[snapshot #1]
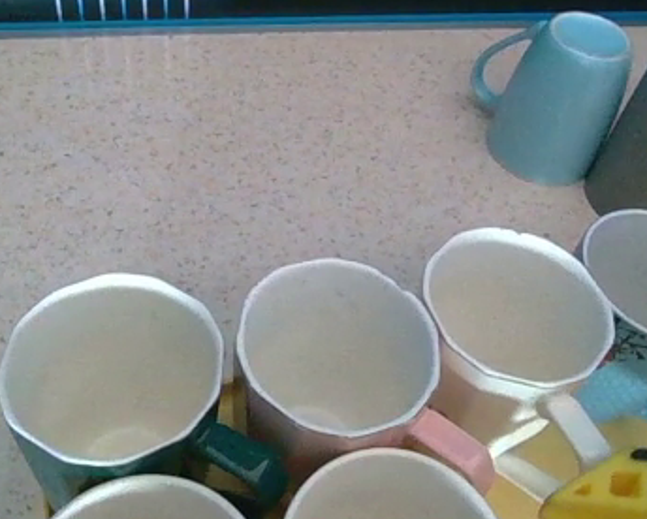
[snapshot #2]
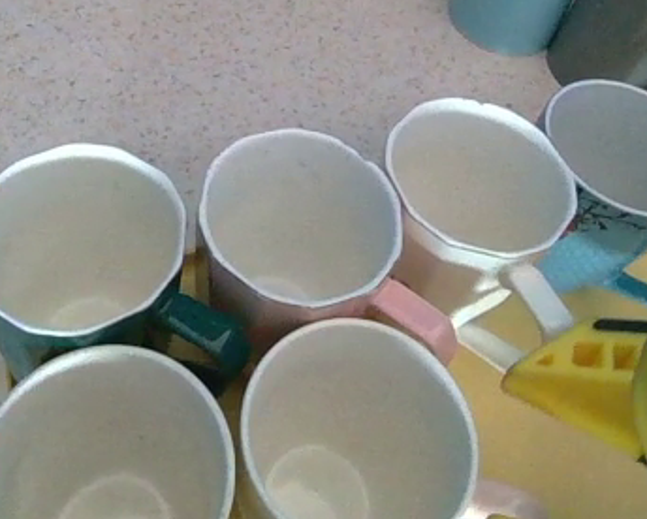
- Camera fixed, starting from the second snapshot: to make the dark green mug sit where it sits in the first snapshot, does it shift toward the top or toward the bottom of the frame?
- Toward the bottom
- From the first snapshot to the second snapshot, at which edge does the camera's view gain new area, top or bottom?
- Bottom
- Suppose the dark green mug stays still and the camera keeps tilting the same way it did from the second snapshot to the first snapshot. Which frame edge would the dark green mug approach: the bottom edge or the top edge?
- The bottom edge
